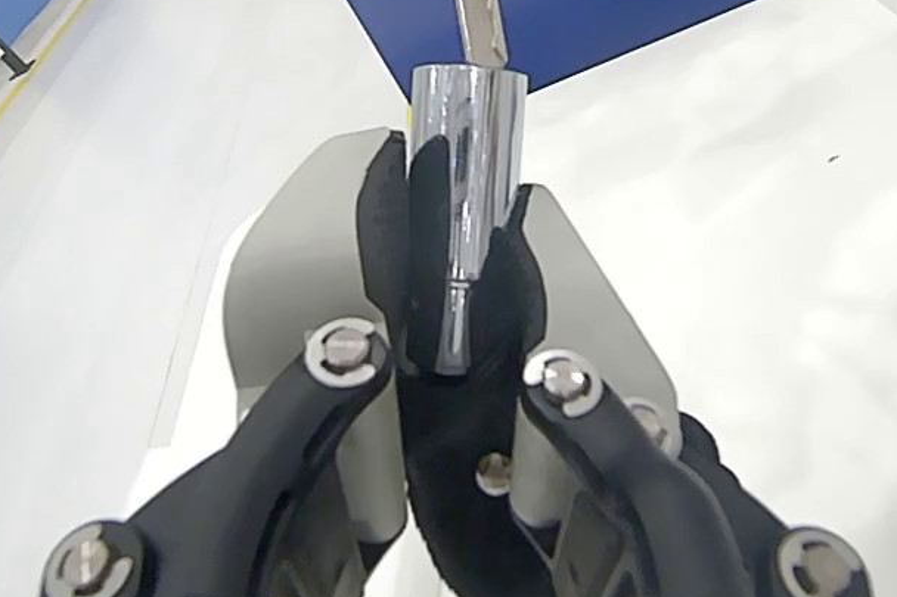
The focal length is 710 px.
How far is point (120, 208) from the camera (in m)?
2.25
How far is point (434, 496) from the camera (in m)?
0.11
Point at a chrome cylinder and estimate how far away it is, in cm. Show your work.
Position in the image: (472, 111)
Edge pixels: (454, 374), (470, 65)
Apparent size = √((470 − 454)² + (374 − 65)²) = 309 px
Physical size ≈ 5.2 cm
Depth = focal length × physical size / apparent size = 710 × 5.2 / 309 = 11.9 cm
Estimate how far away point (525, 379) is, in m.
0.09
